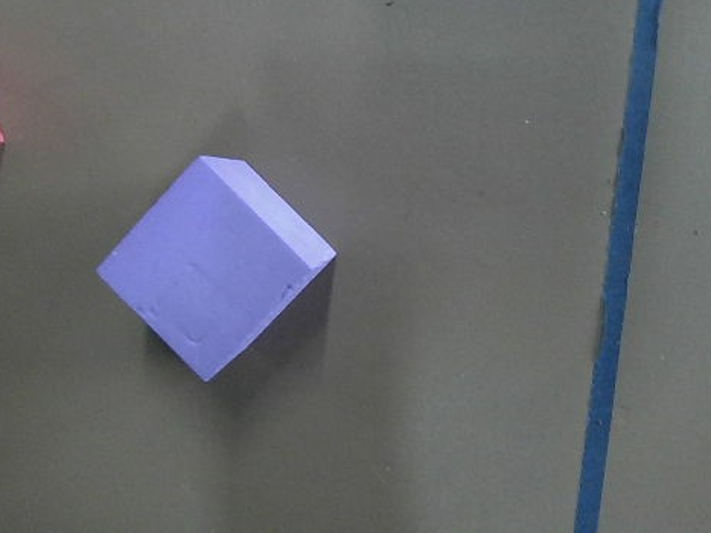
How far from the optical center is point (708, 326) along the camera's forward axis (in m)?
0.302

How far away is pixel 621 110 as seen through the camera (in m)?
0.296

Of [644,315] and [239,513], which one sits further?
[239,513]

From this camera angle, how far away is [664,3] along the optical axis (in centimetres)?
28.9

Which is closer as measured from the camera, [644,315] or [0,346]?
[644,315]

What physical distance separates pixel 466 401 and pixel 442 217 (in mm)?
83

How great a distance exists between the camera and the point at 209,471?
33.5 cm

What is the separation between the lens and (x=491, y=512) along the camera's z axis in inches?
12.66

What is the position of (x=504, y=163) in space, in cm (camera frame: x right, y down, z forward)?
(6.5, -4.5, 30.4)

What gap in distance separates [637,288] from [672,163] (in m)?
0.055

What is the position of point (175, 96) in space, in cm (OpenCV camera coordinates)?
(-8.2, -7.7, 31.7)

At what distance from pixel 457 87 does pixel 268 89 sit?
0.275 ft

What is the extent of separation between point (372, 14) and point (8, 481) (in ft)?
0.924

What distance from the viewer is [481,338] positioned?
313 millimetres

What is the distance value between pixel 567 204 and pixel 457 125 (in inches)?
2.30

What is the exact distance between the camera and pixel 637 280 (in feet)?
0.994

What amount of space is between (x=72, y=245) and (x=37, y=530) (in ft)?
0.463

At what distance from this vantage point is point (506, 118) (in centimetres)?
30.1

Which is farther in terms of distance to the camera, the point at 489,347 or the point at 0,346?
the point at 0,346

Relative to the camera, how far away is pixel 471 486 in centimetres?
32.1

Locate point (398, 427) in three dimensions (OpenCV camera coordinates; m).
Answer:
(0.019, 0.073, 0.322)
